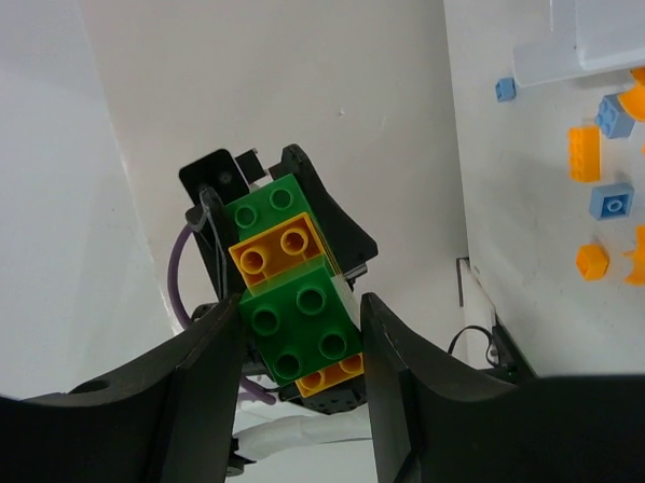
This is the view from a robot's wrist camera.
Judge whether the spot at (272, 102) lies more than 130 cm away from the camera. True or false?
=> False.
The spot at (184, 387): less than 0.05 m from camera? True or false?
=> False.
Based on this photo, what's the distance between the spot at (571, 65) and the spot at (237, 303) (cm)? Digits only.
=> 23.4
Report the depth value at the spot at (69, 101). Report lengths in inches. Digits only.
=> 28.6
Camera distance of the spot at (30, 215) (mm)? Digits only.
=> 792
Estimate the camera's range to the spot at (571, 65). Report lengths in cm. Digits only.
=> 24.2
